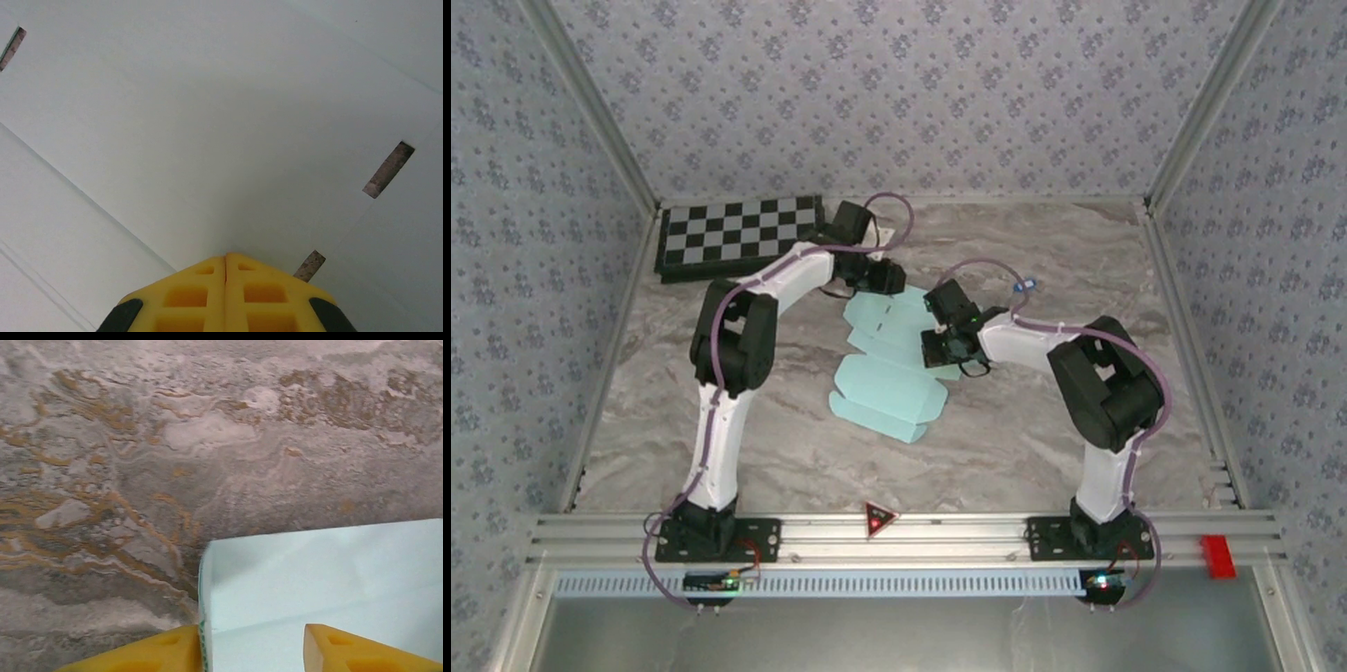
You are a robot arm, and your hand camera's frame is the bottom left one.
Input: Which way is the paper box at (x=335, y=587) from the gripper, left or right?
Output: Right.
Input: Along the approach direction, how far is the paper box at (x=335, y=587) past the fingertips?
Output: 2.2 in.
